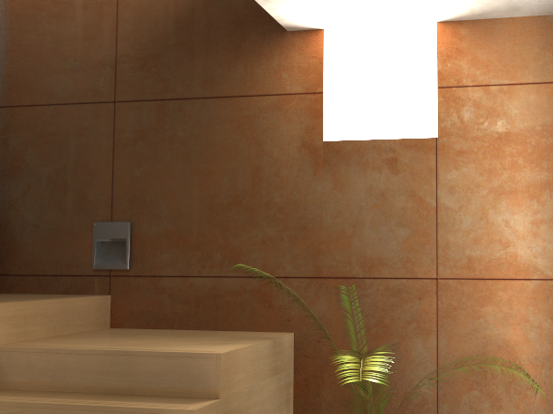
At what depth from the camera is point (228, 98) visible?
4418mm

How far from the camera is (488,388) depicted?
12.8ft

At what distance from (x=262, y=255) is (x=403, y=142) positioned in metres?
0.95

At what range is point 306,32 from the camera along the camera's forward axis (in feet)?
14.1

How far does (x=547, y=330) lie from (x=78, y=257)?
8.41ft

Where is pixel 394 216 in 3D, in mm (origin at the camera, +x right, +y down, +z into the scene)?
(603, 49, 4093)

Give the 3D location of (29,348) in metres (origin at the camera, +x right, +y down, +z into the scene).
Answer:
(-1.04, 0.60, 3.53)

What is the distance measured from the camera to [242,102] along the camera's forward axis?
14.4ft

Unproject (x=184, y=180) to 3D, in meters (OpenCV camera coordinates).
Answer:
(-0.49, -0.15, 4.47)

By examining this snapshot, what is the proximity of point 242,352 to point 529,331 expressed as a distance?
1.42 m

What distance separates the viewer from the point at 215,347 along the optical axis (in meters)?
3.48

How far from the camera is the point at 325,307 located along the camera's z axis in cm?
417

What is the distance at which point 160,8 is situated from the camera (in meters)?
4.58

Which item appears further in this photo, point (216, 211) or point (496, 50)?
point (216, 211)

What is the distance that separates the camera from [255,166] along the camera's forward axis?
14.3 ft

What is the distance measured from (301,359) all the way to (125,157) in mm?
1490

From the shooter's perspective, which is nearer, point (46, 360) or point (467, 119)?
point (46, 360)

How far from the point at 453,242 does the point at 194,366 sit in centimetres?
147

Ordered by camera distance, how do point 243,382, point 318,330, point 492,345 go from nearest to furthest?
1. point 243,382
2. point 492,345
3. point 318,330

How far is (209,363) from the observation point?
3278 mm

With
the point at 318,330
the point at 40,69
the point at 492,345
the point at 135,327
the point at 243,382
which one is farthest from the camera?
the point at 40,69

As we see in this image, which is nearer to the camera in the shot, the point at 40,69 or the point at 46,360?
the point at 46,360

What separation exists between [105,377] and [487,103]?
2.21 meters
